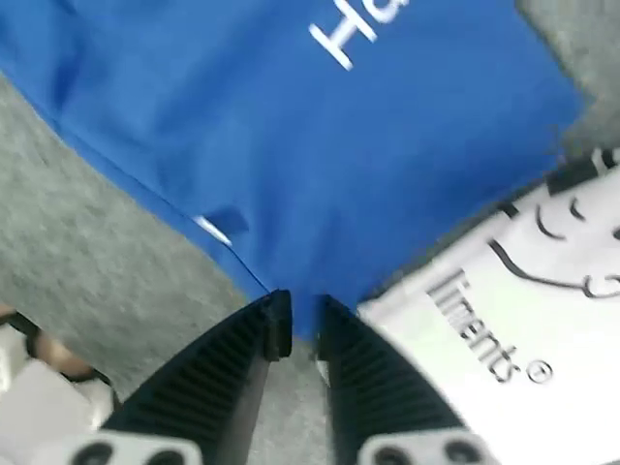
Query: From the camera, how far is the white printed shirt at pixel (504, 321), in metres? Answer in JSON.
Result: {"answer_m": 0.213}
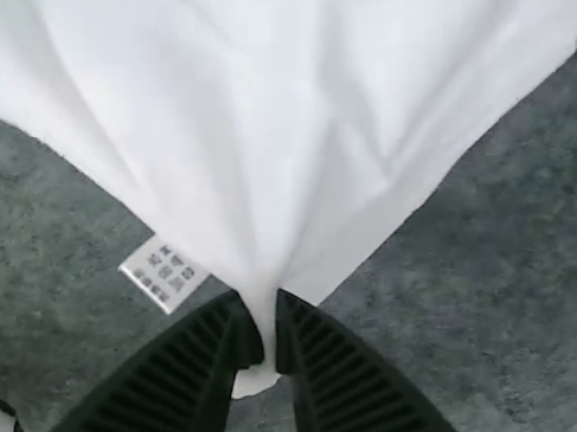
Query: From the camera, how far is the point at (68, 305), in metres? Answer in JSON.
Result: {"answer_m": 0.201}
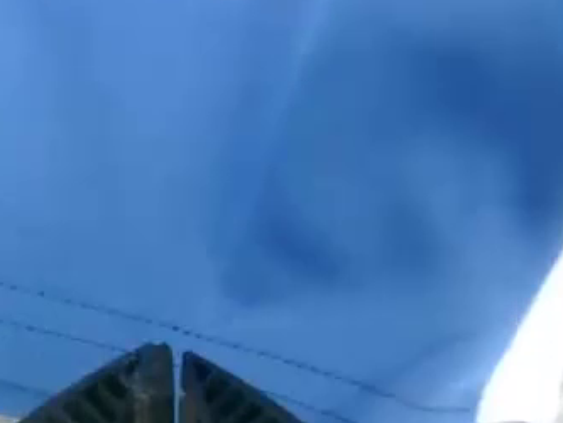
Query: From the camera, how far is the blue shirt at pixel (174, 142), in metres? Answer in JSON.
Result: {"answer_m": 0.134}
